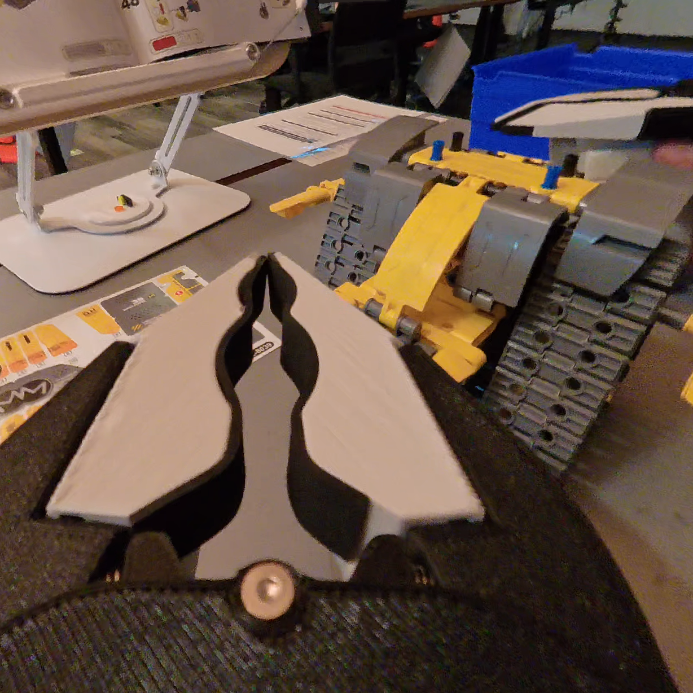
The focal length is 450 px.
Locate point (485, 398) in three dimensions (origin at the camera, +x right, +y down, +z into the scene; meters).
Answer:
(0.055, 0.020, 0.210)

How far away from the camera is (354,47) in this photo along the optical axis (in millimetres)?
1947

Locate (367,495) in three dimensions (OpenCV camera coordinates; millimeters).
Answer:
(2, 21, 70)

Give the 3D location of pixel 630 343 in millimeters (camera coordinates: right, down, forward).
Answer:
(96, -3, 178)

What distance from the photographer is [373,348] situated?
0.319ft

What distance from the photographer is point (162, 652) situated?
0.157 feet

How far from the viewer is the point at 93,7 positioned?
241 millimetres

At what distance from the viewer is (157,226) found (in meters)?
0.39

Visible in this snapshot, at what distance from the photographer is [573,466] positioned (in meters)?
0.24

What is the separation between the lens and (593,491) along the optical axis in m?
0.23

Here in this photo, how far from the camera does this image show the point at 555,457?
8.07 inches

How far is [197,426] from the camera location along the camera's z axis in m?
0.07

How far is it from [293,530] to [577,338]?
0.450ft
